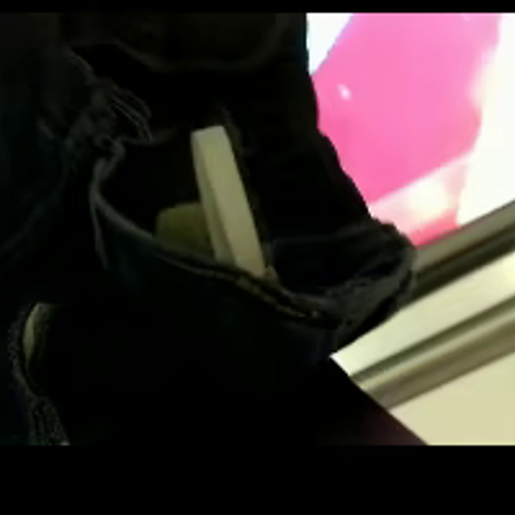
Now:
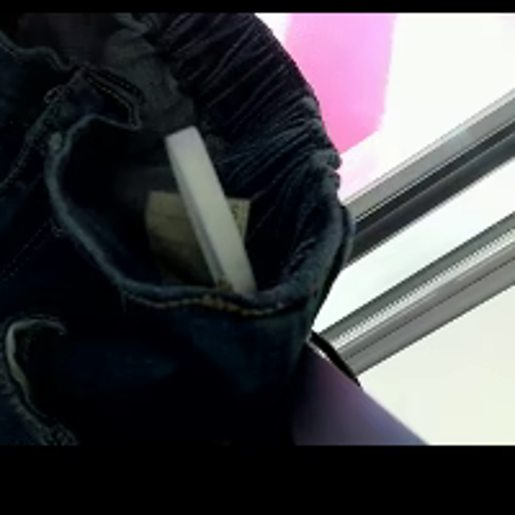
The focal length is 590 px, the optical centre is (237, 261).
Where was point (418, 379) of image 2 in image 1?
[471, 412]
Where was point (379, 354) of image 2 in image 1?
[438, 385]
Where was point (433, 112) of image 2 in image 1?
[506, 177]
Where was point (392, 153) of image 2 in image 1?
[467, 209]
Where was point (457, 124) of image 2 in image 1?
out of view
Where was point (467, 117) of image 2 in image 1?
out of view
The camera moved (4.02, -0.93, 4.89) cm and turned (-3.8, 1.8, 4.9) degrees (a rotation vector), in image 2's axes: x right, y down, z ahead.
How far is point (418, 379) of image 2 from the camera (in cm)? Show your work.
Match in image 1: (471, 412)
Lens distortion: small
Corrected for the turn = (471, 412) rotated by (3.8, -1.8, -4.9) degrees = (457, 350)
Parallax in x = 457 − 418 = 39 px
Pixels from centre = 457 − 237 = 220 px
Depth = (focal length × move right − pixels from centre × move ahead) / parallax = (590 × 4.02 − 220 × 4.89) / 39 = (2371.8 − 1075.8) / 39 = 1296 / 39 = 33.2 cm
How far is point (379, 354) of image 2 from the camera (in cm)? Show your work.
Match in image 1: (438, 385)
Lens distortion: small
Corrected for the turn = (438, 385) rotated by (3.8, -1.8, -4.9) degrees = (423, 327)
Parallax in x = 423 − 379 = 44 px
Pixels from centre = 423 − 237 = 186 px
Depth = (focal length × move right − pixels from centre × move ahead) / parallax = (590 × 4.02 − 186 × 4.89) / 44 = (2371.8 − 909.54) / 44 = 1462.26 / 44 = 33.2 cm
